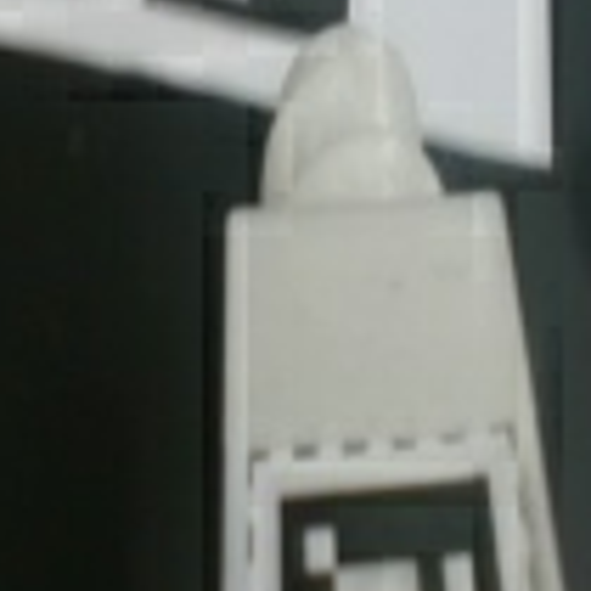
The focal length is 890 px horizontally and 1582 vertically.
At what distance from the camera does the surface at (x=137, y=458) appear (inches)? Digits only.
7.1
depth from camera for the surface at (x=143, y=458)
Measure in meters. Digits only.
0.181
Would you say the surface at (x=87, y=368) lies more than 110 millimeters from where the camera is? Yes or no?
yes
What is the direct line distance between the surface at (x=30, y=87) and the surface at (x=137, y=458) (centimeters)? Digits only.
5.5
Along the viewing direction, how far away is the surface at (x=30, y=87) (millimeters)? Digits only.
201
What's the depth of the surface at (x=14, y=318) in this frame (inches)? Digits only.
7.4
